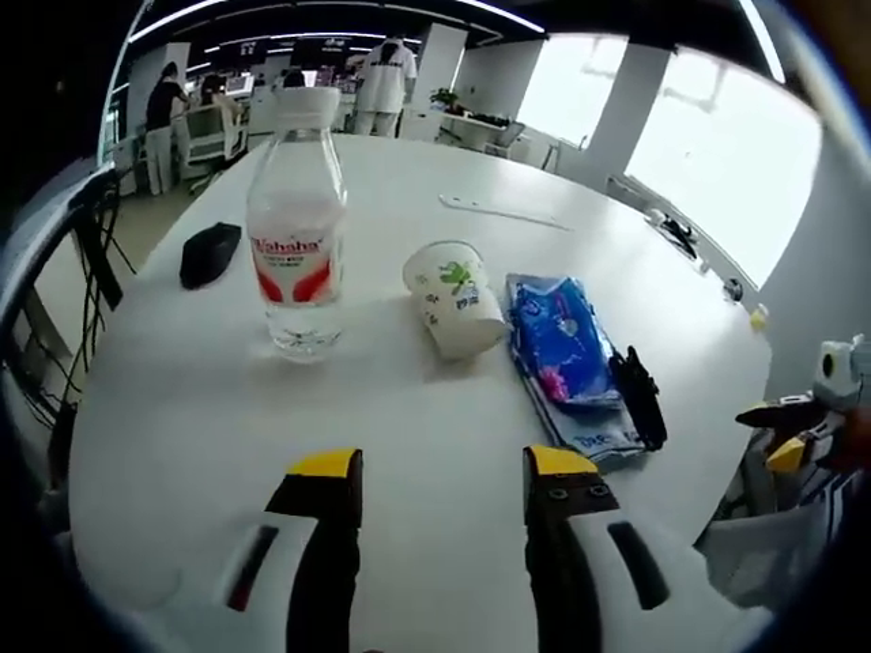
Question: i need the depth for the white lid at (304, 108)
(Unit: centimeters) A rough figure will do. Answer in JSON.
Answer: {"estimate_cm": 8}

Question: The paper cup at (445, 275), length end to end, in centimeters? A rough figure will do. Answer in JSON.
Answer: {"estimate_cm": 10}

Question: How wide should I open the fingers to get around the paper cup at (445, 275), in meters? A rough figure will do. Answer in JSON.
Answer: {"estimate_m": 0.06}

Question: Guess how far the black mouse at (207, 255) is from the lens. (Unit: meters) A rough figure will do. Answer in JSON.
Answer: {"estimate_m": 0.20}

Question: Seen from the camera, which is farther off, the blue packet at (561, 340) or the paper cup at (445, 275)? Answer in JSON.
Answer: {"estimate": "blue packet"}

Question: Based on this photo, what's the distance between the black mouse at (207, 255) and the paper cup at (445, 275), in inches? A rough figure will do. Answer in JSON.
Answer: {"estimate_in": 9}

